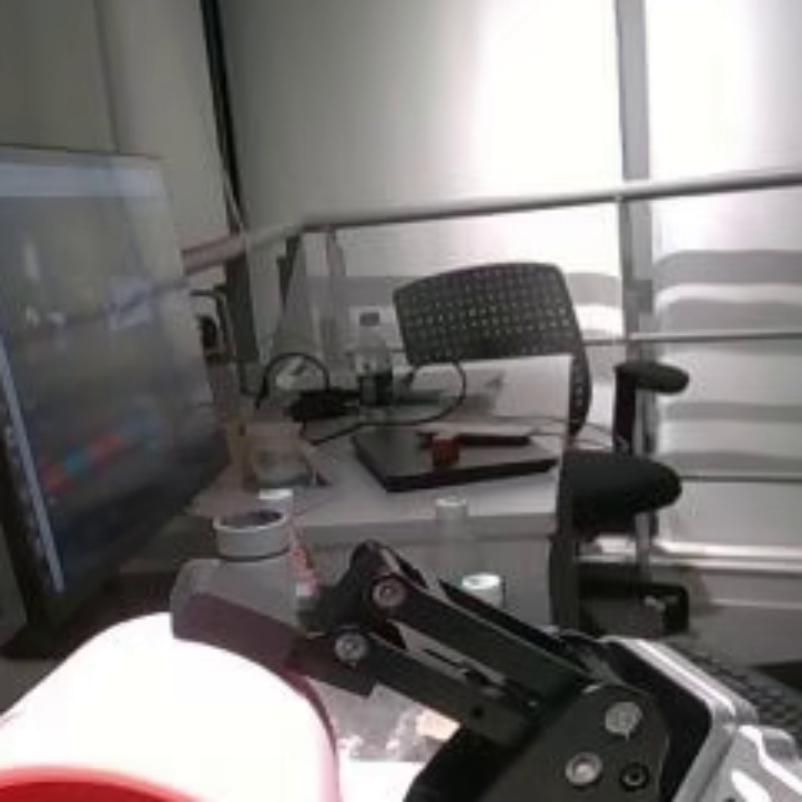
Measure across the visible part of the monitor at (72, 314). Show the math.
Physical size ≈ 36.1 cm
Opposite edges: (31, 147), (131, 554)
Apparent size = √((131 − 31)² + (554 − 147)²) = 419 px
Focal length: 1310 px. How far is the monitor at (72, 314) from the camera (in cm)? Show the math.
Depth = focal length × physical size / apparent size = 1310 × 36.1 / 419 = 112.9 cm
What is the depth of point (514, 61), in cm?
294.2
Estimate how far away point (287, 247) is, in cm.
313.1
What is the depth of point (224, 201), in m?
3.16
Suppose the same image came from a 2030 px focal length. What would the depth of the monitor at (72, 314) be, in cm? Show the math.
Depth = focal length × physical size / apparent size = 2030 × 36.1 / 419 = 174.9 cm
